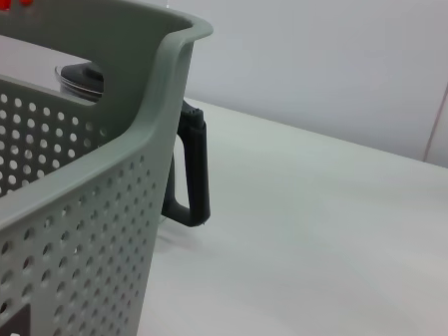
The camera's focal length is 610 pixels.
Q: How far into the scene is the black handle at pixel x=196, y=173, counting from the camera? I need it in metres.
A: Roughly 0.455 m.
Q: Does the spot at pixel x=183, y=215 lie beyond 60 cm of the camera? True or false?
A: false
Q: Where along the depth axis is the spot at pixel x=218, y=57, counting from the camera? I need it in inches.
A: Looks like 34.0 in.
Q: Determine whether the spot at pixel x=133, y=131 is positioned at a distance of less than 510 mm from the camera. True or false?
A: true
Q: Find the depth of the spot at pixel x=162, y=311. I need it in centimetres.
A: Estimated at 40.1 cm.
